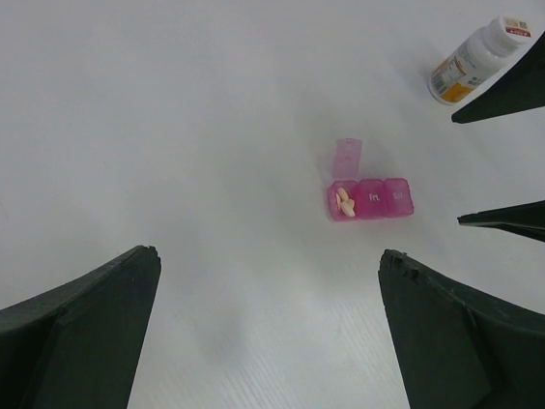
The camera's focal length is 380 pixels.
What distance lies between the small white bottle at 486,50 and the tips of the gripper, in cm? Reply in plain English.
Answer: The small white bottle at 486,50 is located 37.6 cm from the end effector's fingertips.
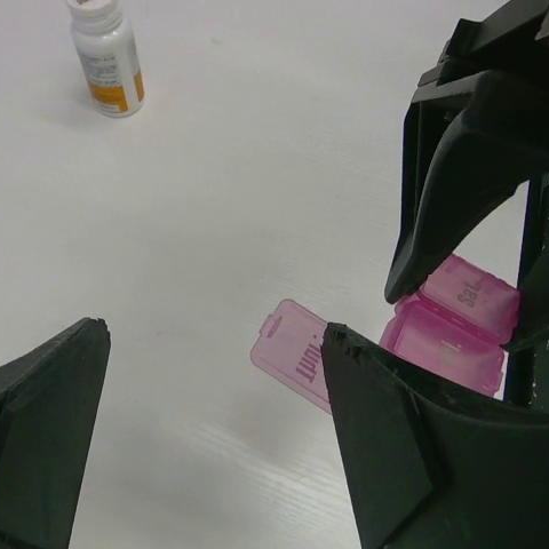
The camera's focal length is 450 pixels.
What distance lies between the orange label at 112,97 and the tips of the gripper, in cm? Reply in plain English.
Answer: The orange label at 112,97 is located 32.7 cm from the end effector's fingertips.
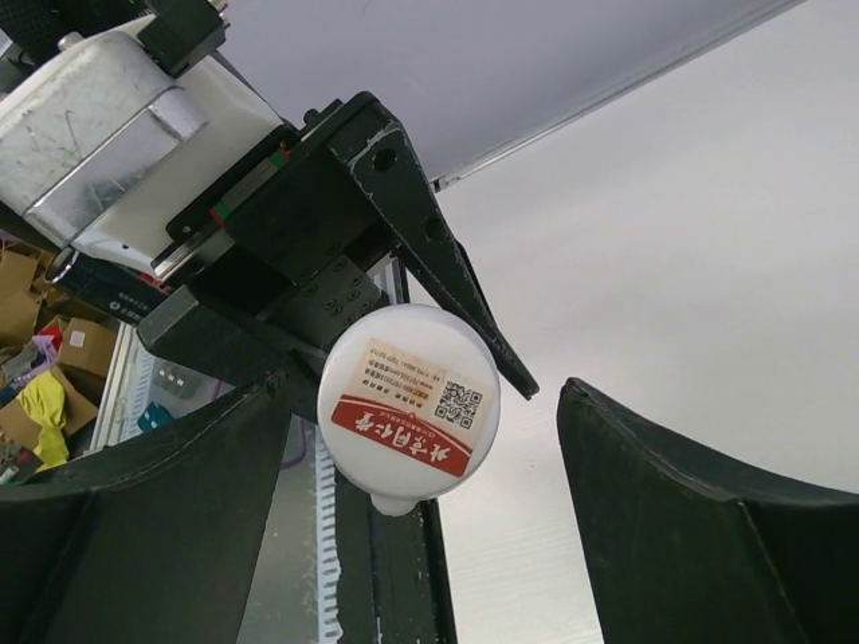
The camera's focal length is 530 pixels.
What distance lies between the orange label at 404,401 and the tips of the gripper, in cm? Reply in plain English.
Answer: The orange label at 404,401 is located 3.3 cm from the end effector's fingertips.
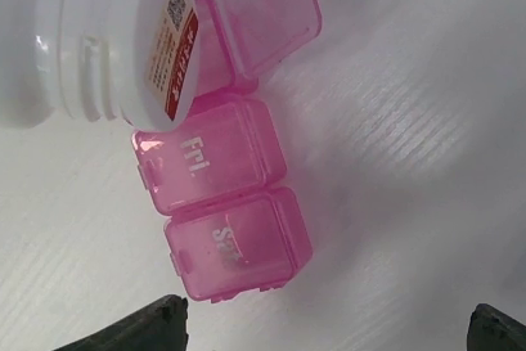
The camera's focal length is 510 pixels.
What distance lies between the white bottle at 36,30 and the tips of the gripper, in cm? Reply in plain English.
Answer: The white bottle at 36,30 is located 9.8 cm from the end effector's fingertips.
